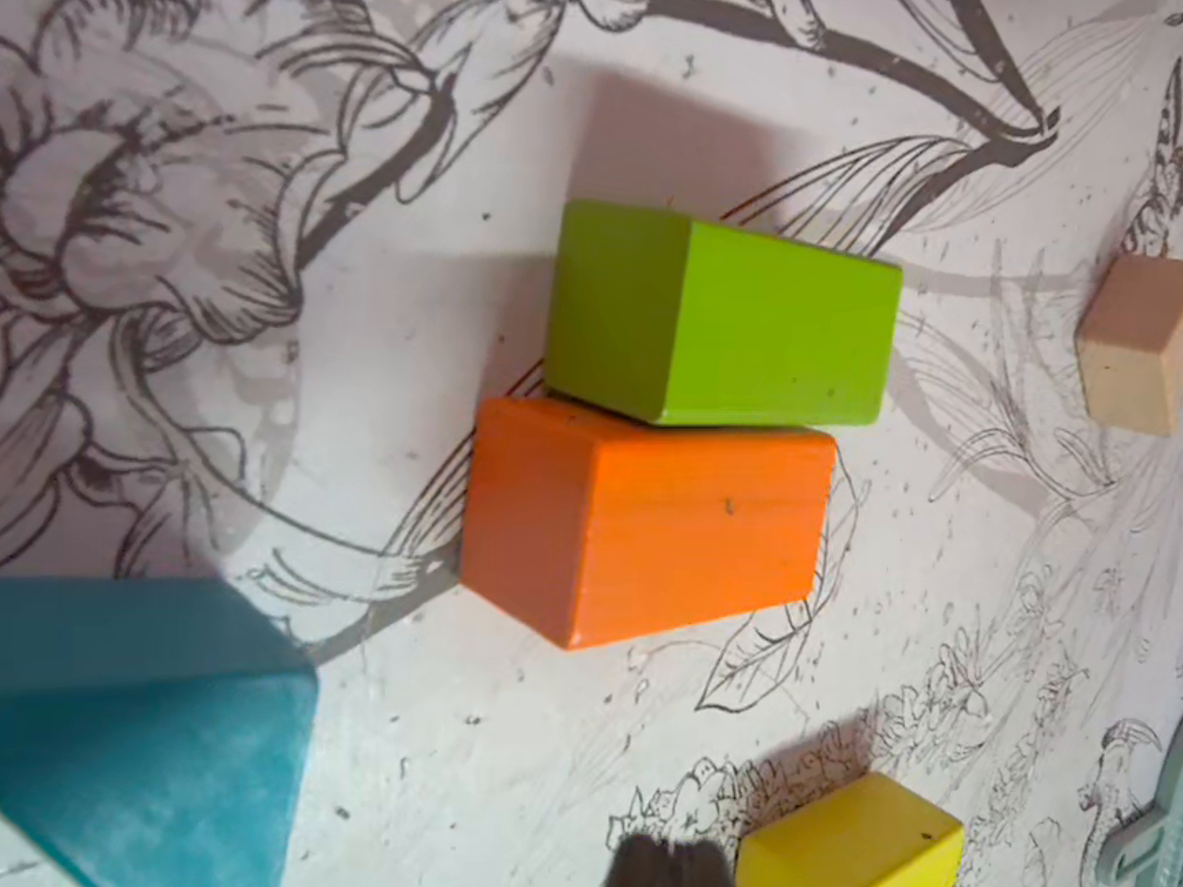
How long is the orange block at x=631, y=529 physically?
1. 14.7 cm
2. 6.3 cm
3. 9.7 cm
2. 6.3 cm
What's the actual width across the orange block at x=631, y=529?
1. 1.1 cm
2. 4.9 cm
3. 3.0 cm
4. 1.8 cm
3. 3.0 cm
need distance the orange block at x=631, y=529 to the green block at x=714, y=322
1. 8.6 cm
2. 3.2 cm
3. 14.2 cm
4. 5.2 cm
2. 3.2 cm
